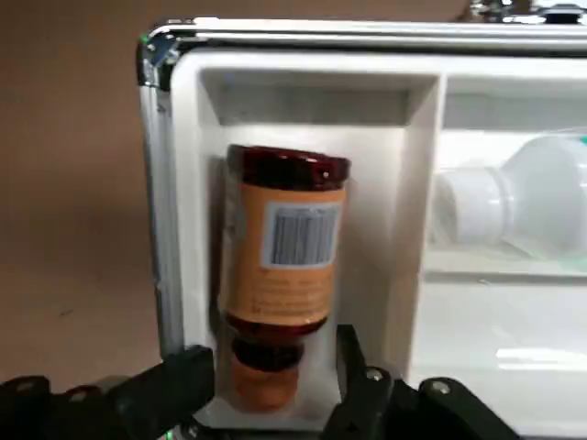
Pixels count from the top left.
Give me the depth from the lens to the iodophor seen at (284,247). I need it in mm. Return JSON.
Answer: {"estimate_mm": 117}
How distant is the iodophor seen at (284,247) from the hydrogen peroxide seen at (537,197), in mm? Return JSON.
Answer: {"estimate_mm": 86}
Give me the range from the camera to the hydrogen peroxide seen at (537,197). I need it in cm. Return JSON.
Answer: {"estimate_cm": 11.8}
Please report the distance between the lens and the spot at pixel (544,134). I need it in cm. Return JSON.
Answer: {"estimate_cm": 14.5}
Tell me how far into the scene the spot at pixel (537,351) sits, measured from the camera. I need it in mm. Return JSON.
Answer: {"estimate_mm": 174}
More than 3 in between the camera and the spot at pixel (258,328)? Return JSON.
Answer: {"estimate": true}
